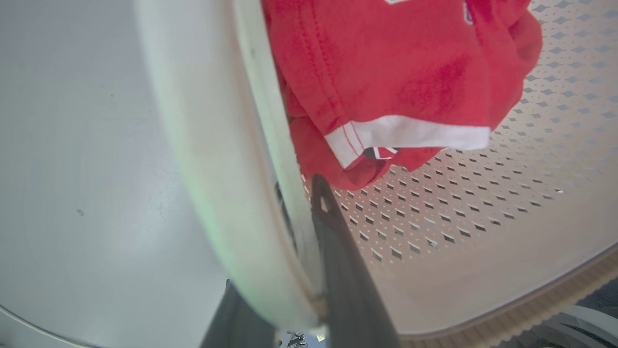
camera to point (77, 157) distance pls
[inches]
~16.0 inches
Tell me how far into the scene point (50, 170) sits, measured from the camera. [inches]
~15.8 inches
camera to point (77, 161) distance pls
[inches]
~16.1 inches
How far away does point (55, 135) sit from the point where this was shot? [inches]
~15.4 inches
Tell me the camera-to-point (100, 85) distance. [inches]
~15.2 inches
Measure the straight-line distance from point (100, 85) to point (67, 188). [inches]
~8.0 inches
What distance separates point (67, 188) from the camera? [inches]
~16.4 inches
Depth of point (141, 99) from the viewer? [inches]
~15.5 inches
